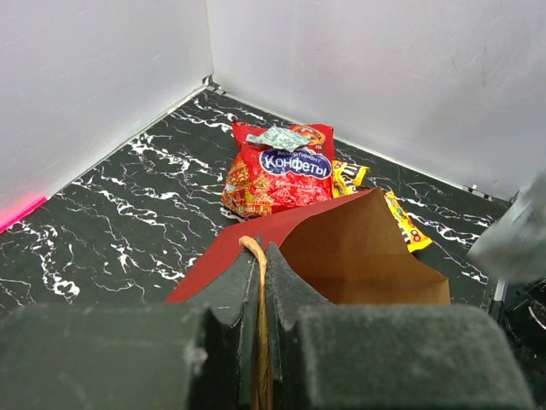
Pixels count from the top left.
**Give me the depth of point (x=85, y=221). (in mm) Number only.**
566

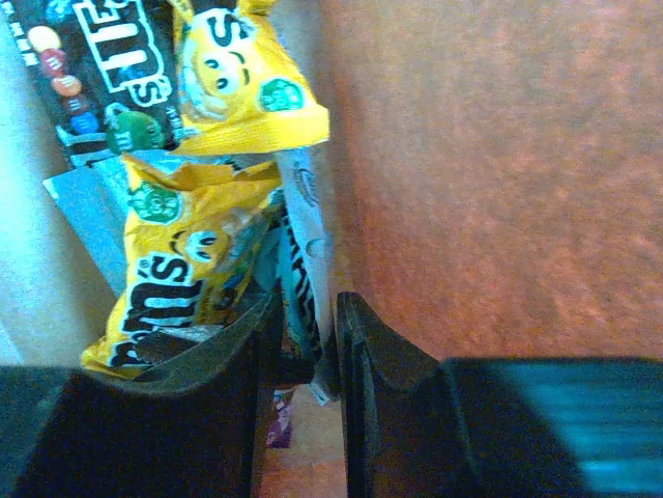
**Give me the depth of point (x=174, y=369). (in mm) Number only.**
76

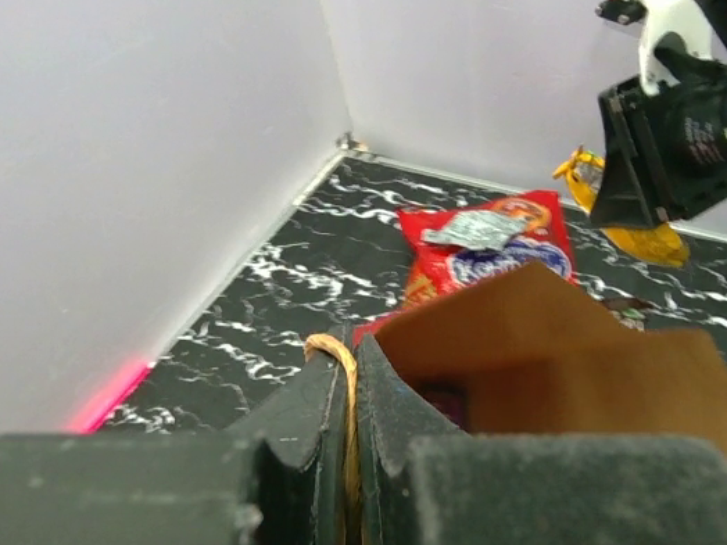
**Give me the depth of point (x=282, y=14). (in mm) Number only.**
740

